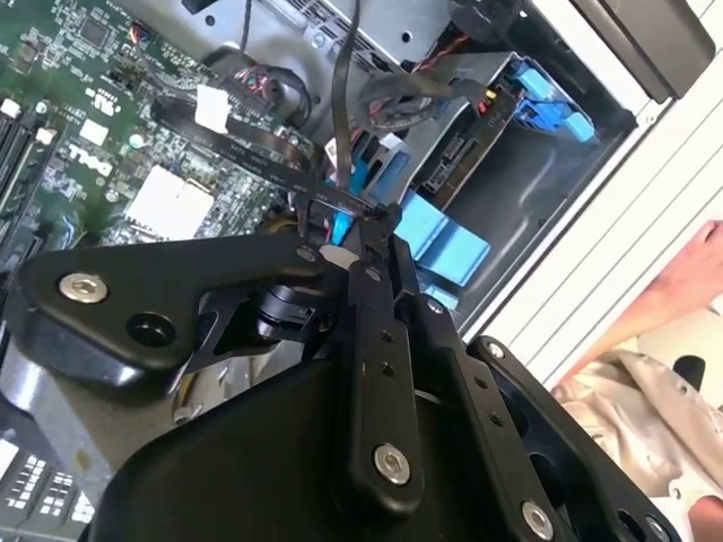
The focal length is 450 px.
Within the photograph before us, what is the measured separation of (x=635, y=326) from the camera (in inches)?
22.78

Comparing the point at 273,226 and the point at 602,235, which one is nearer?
the point at 273,226

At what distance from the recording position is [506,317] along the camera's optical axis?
0.451 meters

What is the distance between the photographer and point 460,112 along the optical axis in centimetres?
20.2

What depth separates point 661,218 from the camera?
17.42 inches

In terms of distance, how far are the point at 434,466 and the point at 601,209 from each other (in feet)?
1.372

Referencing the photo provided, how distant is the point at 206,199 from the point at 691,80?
0.917ft

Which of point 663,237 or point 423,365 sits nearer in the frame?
point 423,365

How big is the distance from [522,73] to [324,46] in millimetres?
161

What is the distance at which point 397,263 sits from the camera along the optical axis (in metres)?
0.142

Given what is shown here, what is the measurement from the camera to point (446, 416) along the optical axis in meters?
0.089

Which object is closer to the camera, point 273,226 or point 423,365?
point 423,365

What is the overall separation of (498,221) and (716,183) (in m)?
0.337

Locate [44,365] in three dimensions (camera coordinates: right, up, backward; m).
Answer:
(-0.047, -0.014, -0.065)

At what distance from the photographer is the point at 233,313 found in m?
0.100

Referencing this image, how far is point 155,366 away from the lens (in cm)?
6.5

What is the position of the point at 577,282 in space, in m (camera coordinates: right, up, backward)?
(0.221, -0.013, -0.453)
